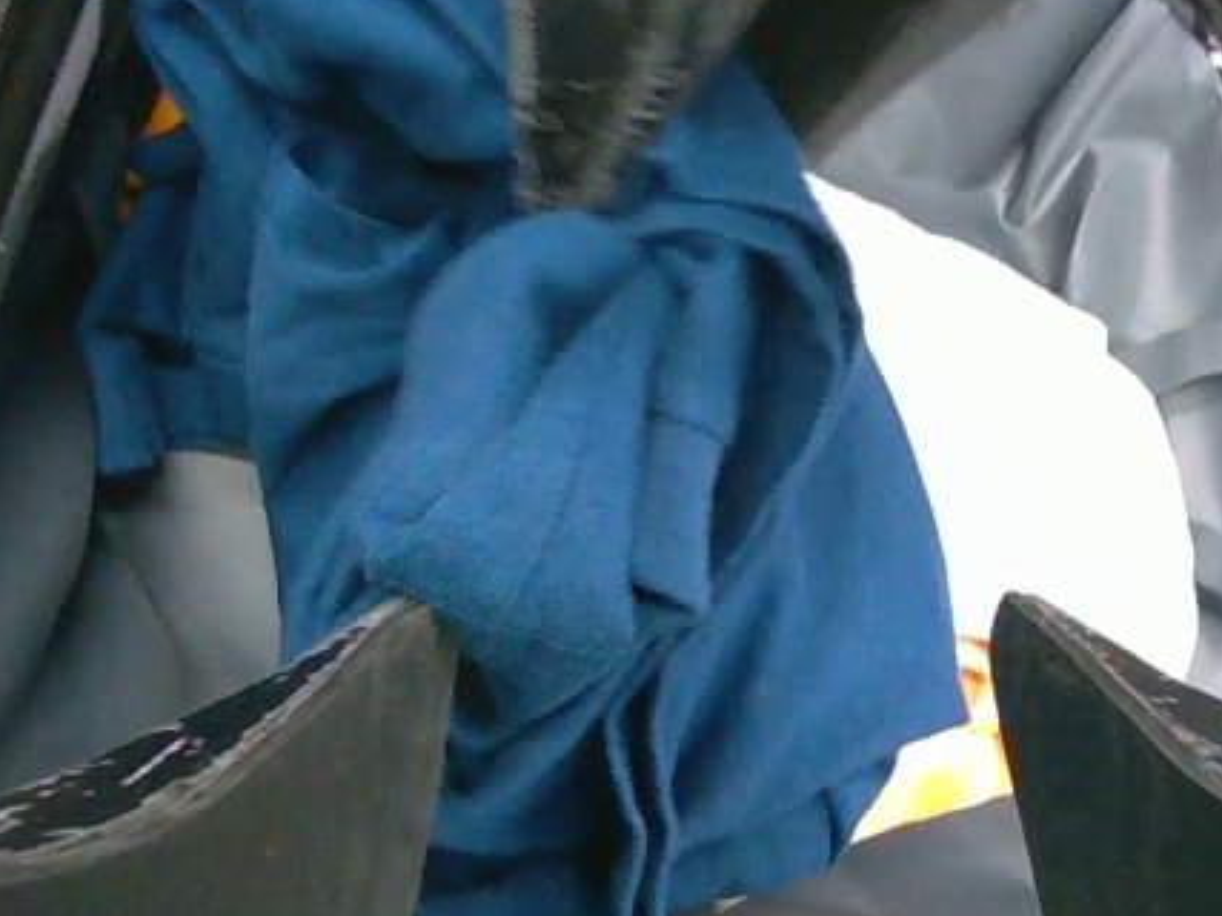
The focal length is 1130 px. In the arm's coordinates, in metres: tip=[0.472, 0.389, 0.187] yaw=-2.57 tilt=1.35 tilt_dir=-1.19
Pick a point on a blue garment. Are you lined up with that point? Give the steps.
Blue garment: pixel (605, 436)
Going straight down, the gripper lands at: (655, 648)
Error right in the picture ≈ -0.022 m
Error up in the picture ≈ 0.020 m
Picture right, in the arm's axes = (cos(yaw), sin(yaw)) = (cos(-2.57), sin(-2.57)) = (-0.841, -0.541)
Picture up, in the arm's axes = (-sin(yaw), cos(yaw)) = (0.541, -0.841)
Move = error right * picture right + error up * picture up = -0.022 * (-0.841, -0.541) + 0.020 * (0.541, -0.841) = (0.029, -0.005) m
Target = tip + move = (0.472, 0.389) + (0.029, -0.005) = (0.501, 0.384) m
Length of the move = sqrt(0.029^2 + (-0.005)^2) = 0.029 m
Lined up (within 0.02 m)? 0.029 >= 0.02, so no
